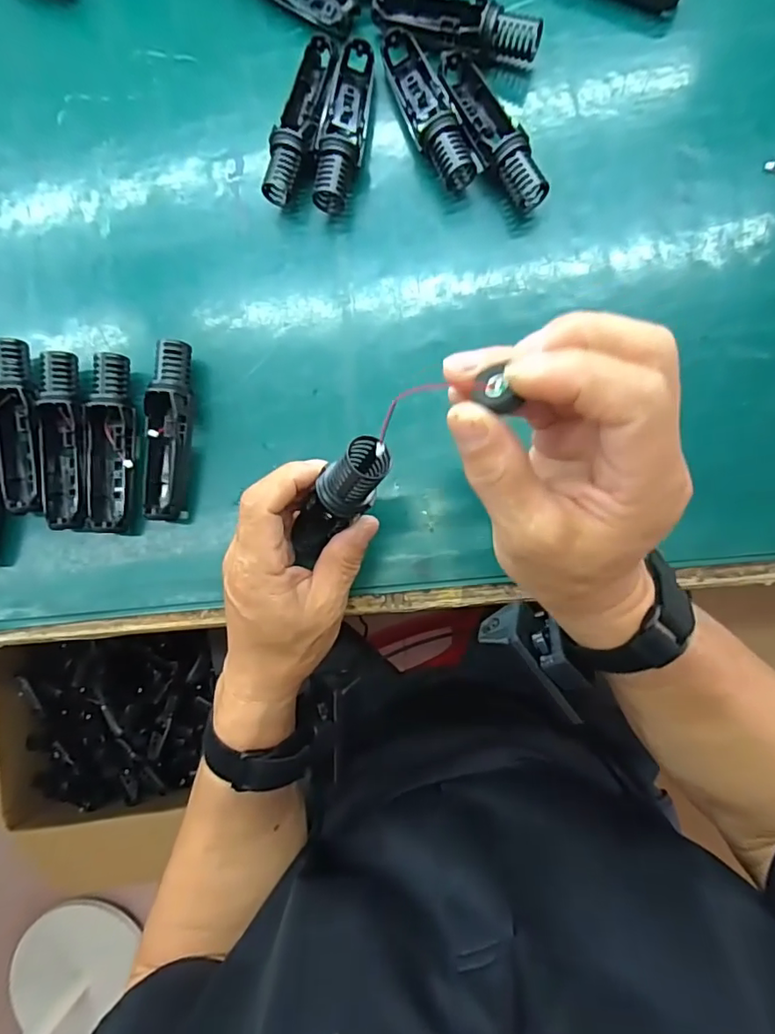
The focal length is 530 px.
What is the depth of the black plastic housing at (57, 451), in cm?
37.9
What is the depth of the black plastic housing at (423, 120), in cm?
37.6
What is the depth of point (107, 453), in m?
0.355
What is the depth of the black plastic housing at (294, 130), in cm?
38.3
